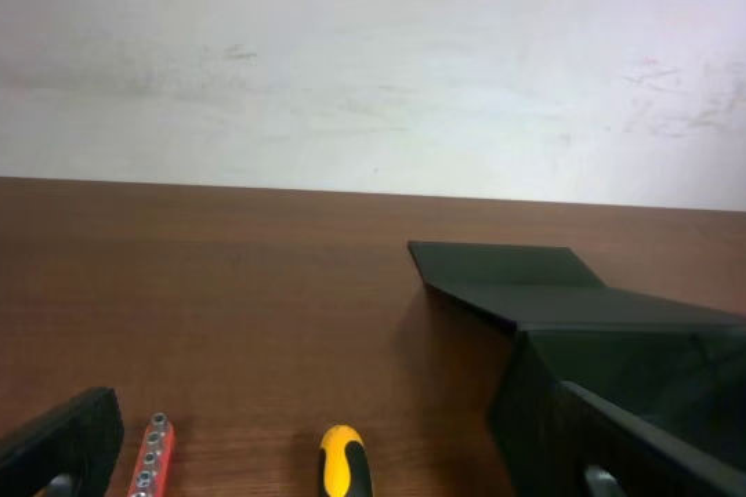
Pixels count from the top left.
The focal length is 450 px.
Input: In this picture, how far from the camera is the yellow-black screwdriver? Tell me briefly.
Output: 235mm or so.
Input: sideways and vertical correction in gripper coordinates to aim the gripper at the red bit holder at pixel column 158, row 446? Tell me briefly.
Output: Move 101mm left and 140mm down.
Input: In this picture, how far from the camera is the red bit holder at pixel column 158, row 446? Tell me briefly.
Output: 253mm or so.
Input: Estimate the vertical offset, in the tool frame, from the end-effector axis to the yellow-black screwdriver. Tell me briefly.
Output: 136mm down relative to the gripper axis.
